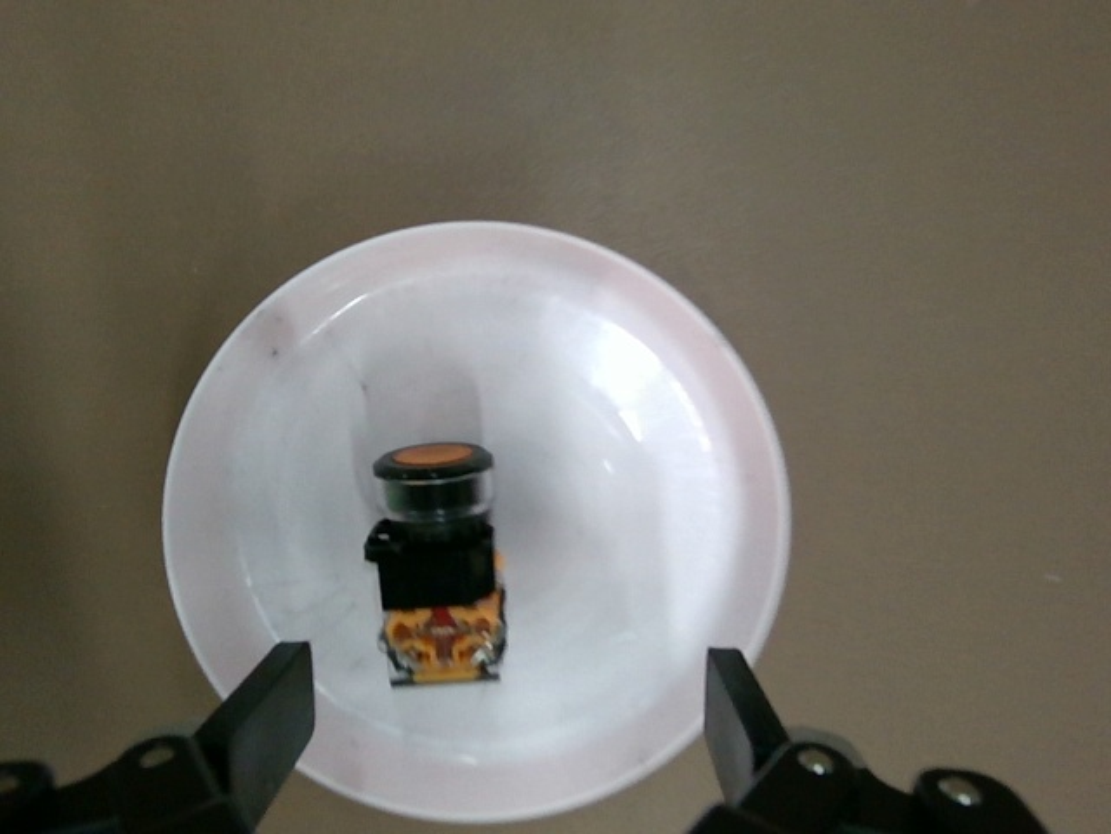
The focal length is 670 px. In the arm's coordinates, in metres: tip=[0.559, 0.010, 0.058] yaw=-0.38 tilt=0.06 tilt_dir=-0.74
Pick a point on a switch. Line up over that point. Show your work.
Switch: at (434, 556)
Where the gripper would land: (515, 592)
Offset right in the picture: about -0.022 m
Offset up in the picture: about 0.019 m
Picture right, in the arm's axes = (cos(yaw), sin(yaw)) = (cos(-0.38), sin(-0.38)) = (0.929, -0.371)
Picture up, in the arm's axes = (-sin(yaw), cos(yaw)) = (0.371, 0.929)
Move = offset right * picture right + offset up * picture up = -0.022 * (0.929, -0.371) + 0.019 * (0.371, 0.929) = (-0.013, 0.026) m
Goal = tip + move = (0.559, 0.010) + (-0.013, 0.026) = (0.546, 0.036) m
Distance to move = sqrt((-0.013)^2 + 0.026^2) = 0.029 m
Lined up before the move (within 0.02 m)? 0.029 >= 0.02, so no
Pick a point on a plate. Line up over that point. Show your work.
Plate: at (643, 436)
Where the gripper would land: (515, 592)
Offset right in the picture: about 0.039 m
Offset up in the picture: about 0.048 m
Picture right, in the arm's axes = (cos(yaw), sin(yaw)) = (cos(-0.38), sin(-0.38)) = (0.929, -0.371)
Picture up, in the arm's axes = (-sin(yaw), cos(yaw)) = (0.371, 0.929)
Move = offset right * picture right + offset up * picture up = 0.039 * (0.929, -0.371) + 0.048 * (0.371, 0.929) = (0.054, 0.030) m
Goal = tip + move = (0.559, 0.010) + (0.054, 0.030) = (0.613, 0.040) m
Distance to move = sqrt(0.054^2 + 0.030^2) = 0.062 m
Lined up before the move (within 0.02 m)? 0.062 >= 0.02, so no
